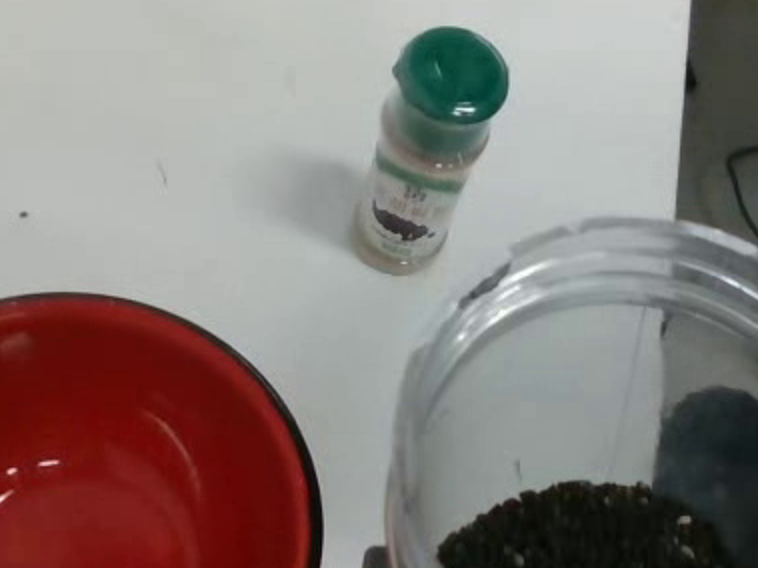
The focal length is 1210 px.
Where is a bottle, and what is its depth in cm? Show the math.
Pixel: (429, 151)
Opposite edges: (380, 130), (470, 169)
Size in the image = sqrt((470 - 380)^2 + (169 - 130)^2) = 98 px
Physical size: about 3.3 cm
Distance from the camera = focal length * physical size / size in the image = 1210 * 3.3 / 98 = 40.7 cm
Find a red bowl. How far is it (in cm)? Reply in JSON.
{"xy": [41, 527], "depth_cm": 41.6}
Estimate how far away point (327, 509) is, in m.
0.44
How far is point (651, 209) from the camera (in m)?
0.51
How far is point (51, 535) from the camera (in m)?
0.42
